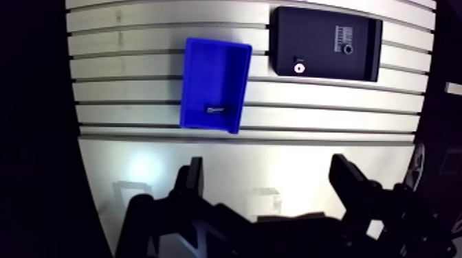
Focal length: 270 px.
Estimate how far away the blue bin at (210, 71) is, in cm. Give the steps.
Real size ≈ 10.2 cm
Opposite edges: (182, 81), (246, 89)
Size in pixels = sqrt((246 - 182)^2 + (89 - 81)^2) = 64 px
Depth = focal length * real size / size in pixels = 270 * 10.2 / 64 = 43.0 cm
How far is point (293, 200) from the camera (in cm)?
58.2
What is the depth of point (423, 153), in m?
0.520
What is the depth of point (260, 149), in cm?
53.2
